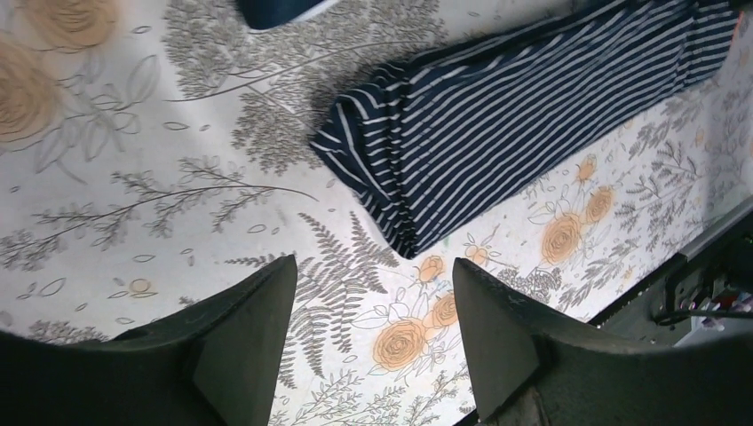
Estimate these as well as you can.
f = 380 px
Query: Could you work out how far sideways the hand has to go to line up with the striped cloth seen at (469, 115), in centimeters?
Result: Right by 4.8 centimeters.
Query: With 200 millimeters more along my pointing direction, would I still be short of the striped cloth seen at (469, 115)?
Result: Nope.
